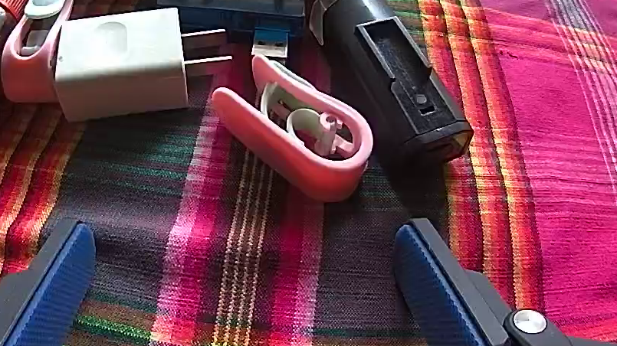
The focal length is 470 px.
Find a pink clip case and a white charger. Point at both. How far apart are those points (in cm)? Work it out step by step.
Pink clip case: pixel (304, 148), depth ≈ 12.0 cm
White charger: pixel (117, 65), depth ≈ 13.7 cm
Difference in the image plane ≈ 5.8 cm
Depth difference = 13.7 − 12.0 = 1.7 cm
Total distance = √(difference in the image plane² + depth difference²) = √(5.8² + 1.7²) = 6.0 cm
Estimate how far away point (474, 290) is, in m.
0.080
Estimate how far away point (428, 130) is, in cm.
12.2
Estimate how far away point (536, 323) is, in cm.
6.7
